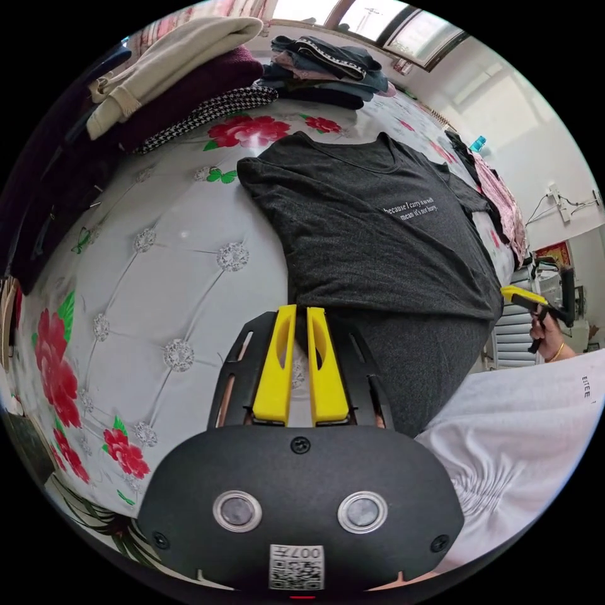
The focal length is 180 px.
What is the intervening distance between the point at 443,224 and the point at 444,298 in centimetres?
20.0

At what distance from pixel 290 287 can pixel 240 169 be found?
0.196 metres

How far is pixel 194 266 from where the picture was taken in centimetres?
19.7

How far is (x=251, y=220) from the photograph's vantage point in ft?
0.735

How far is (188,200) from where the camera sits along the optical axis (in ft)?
0.671

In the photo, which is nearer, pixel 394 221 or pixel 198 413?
pixel 198 413

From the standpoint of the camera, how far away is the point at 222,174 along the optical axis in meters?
0.223

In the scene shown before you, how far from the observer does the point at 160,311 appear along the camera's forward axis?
0.587 ft

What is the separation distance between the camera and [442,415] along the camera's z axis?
9.27 inches

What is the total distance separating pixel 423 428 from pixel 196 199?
1.780 ft

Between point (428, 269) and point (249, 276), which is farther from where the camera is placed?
point (428, 269)

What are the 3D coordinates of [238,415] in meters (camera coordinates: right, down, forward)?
(-0.026, 0.042, 0.058)

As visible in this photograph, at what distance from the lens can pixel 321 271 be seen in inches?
8.40

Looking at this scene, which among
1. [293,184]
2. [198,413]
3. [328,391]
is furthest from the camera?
[293,184]

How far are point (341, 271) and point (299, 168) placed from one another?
0.195 meters

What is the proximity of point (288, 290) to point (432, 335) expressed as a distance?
25.1 cm

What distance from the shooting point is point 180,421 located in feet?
0.537

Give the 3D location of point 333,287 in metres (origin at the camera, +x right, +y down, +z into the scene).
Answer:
(0.034, -0.024, 0.211)

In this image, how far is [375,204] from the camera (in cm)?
27.2

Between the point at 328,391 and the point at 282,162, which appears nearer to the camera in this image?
the point at 328,391

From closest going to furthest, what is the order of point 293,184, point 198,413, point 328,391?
point 328,391 < point 198,413 < point 293,184

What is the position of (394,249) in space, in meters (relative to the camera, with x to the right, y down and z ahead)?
(0.149, -0.097, 0.265)

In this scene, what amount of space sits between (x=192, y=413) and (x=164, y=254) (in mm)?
210
